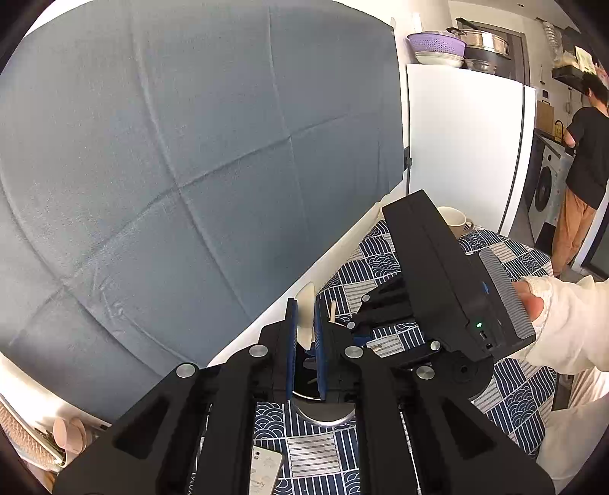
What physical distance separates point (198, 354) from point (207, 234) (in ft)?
0.736

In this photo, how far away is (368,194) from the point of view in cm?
66.0

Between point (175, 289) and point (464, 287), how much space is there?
1.076 feet

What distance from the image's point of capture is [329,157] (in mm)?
458

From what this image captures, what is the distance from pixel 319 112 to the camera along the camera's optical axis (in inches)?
15.47

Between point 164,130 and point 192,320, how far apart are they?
0.278m

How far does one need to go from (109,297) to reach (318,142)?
43.3 cm

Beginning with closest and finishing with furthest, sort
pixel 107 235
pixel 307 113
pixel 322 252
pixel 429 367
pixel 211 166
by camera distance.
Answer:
pixel 429 367, pixel 107 235, pixel 211 166, pixel 307 113, pixel 322 252

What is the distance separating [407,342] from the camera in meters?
0.373

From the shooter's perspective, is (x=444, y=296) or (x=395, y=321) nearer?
(x=444, y=296)

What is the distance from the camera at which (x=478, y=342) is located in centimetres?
6.7

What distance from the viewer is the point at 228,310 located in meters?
0.388

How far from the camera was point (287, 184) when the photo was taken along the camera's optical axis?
39.4cm

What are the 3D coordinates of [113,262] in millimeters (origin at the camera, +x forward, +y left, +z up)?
(210, 225, -18)

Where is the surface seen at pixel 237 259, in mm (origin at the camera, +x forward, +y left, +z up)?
(366, 105, -19)

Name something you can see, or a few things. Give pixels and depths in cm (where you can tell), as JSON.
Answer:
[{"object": "person", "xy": [586, 152]}, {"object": "bowl", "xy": [306, 316], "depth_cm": 12.8}, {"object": "cream mug", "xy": [453, 221], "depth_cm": 55.2}]

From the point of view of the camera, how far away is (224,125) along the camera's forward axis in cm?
26.8
